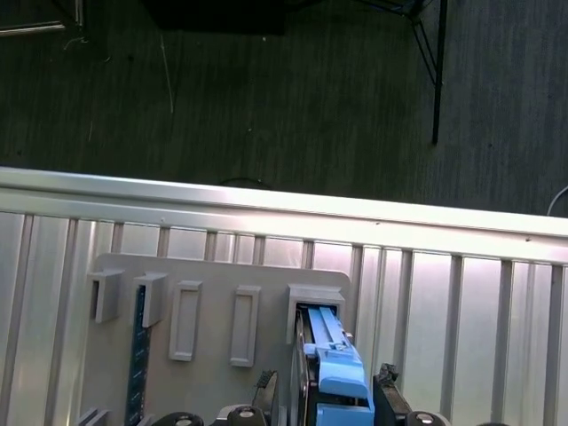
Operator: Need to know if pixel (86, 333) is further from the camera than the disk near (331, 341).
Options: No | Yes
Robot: Yes
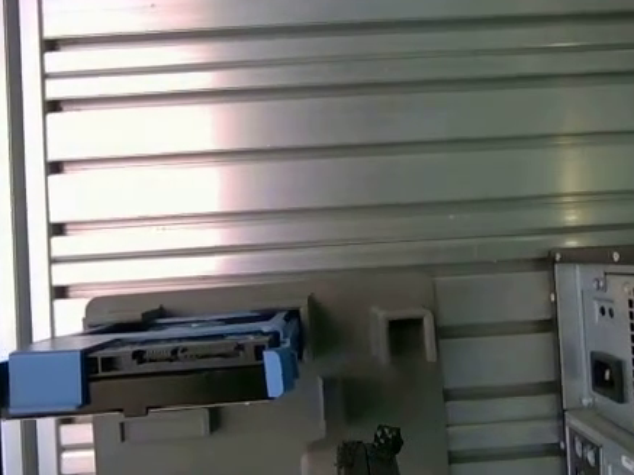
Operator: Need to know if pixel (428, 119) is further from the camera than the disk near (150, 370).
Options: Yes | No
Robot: Yes
